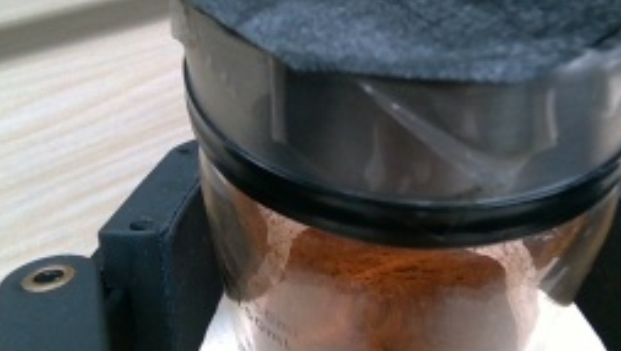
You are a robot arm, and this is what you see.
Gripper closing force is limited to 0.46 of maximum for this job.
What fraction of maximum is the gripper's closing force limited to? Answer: 0.46 of maximum
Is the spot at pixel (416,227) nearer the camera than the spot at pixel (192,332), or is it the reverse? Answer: the spot at pixel (416,227)
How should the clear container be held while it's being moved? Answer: Gently and upright
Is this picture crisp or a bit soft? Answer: It's a bit soft and low in detail, so fine features look blurry.
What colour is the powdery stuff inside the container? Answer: Orange-brown
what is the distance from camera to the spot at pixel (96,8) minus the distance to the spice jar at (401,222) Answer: ~11.2 inches
